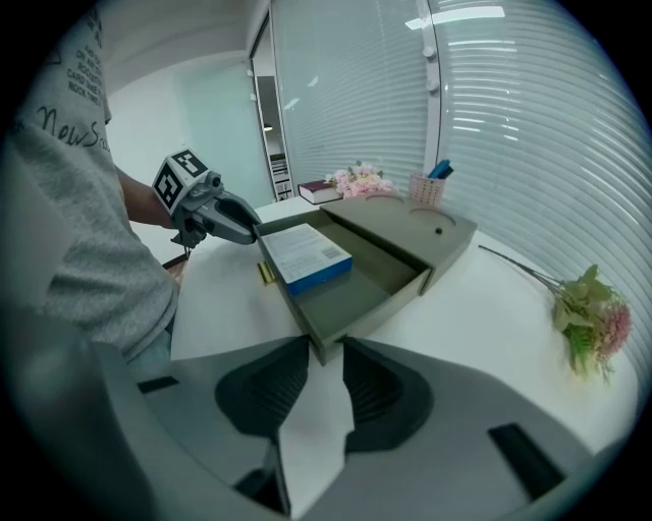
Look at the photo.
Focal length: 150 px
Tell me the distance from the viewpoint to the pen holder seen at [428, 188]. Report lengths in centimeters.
28.5cm
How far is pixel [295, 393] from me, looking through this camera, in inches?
3.4in
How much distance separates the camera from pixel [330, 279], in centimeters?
16.8cm
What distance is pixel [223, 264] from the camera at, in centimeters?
25.9cm
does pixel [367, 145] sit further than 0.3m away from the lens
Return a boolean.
true
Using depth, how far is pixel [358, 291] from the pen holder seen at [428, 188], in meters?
0.297m
